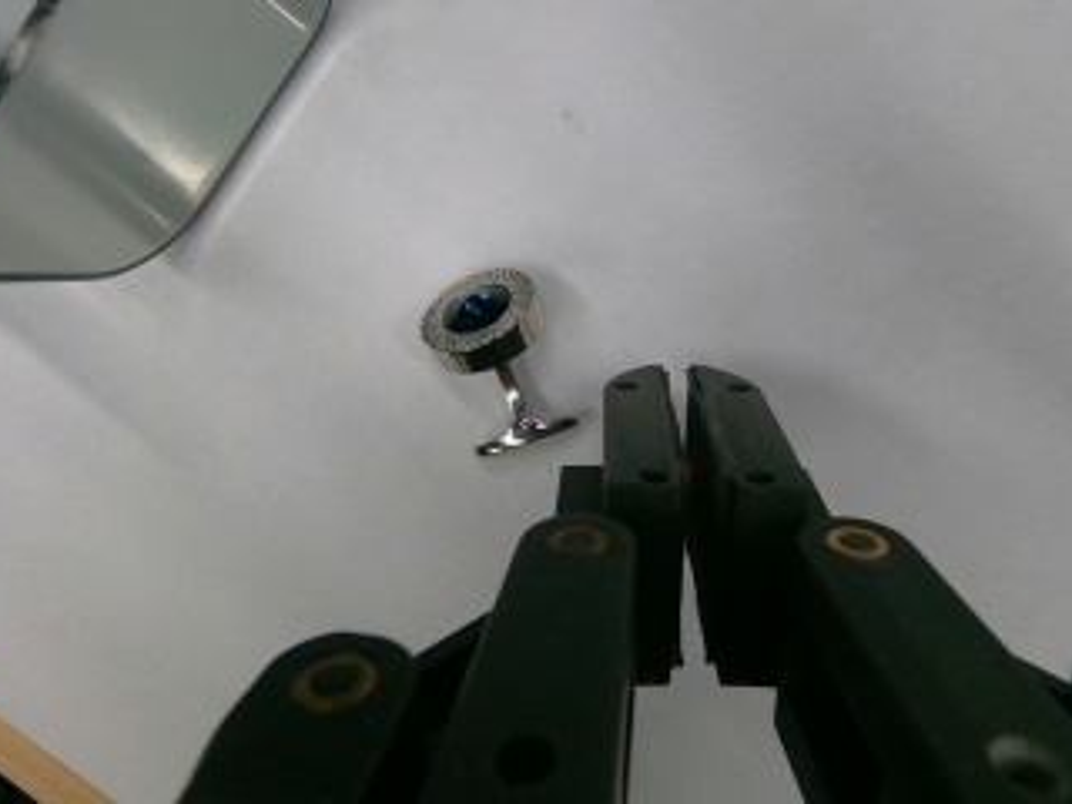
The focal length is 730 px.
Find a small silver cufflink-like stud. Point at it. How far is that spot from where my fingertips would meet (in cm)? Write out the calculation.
Where the fingertips would meet: pixel (668, 457), depth ~ 11.2 cm
Small silver cufflink-like stud: pixel (480, 323), depth ~ 10.2 cm
Forward = object depth - fingertip depth = 10.2 - 11.2 = -1.0 cm
Right of the fingertips ~ -2.7 cm
Down from the fingertips ~ -2.0 cm
Distance = sqrt(forward**2 + right**2 + down**2) = sqrt((-1.0)**2 + (-2.7)**2 + (-2.0)**2) = 3.5 cm
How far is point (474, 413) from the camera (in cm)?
11.9
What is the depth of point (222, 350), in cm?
11.9
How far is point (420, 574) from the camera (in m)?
0.124
